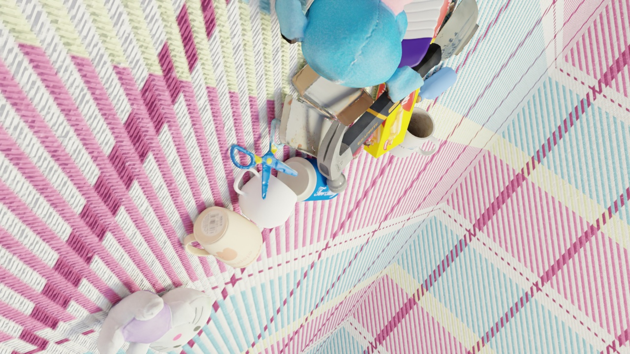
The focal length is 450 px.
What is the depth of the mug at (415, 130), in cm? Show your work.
Edge pixels: (425, 110), (398, 157)
Actual size ≈ 12.5 cm
Size in the image = √((425 − 398)² + (157 − 110)²) = 54 px
Depth = focal length × actual size ÷ size in the image = 450 × 12.5 ÷ 54 = 104.2 cm
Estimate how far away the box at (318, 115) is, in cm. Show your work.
Edge pixels: (292, 77), (367, 109)
Actual size ≈ 13.1 cm
Size in the image = √((367 − 292)² + (109 − 77)²) = 82 px
Depth = focal length × actual size ÷ size in the image = 450 × 13.1 ÷ 82 = 71.9 cm
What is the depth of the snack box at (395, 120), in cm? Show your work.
Edge pixels: (419, 89), (366, 151)
Actual size ≈ 16.6 cm
Size in the image = √((419 − 366)² + (151 − 89)²) = 82 px
Depth = focal length × actual size ÷ size in the image = 450 × 16.6 ÷ 82 = 91.1 cm
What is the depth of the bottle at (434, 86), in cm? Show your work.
Edge pixels: (417, 100), (455, 71)
Actual size ≈ 11.0 cm
Size in the image = √((455 − 417)² + (100 − 71)²) = 48 px
Depth = focal length × actual size ÷ size in the image = 450 × 11.0 ÷ 48 = 103.1 cm
